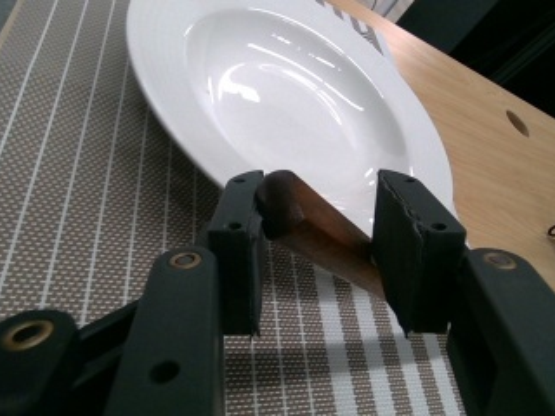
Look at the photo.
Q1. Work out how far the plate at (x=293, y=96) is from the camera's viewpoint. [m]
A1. 0.253 metres.

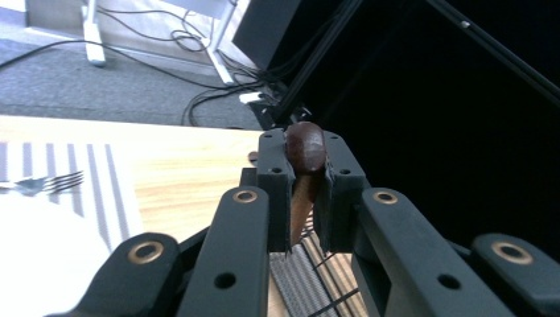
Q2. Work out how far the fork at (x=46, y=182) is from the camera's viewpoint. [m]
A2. 0.349 metres.

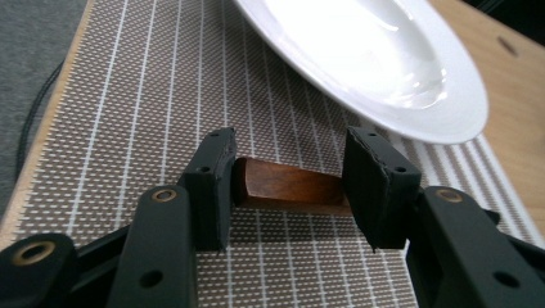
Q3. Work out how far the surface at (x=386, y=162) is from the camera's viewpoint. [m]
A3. 0.080 metres.

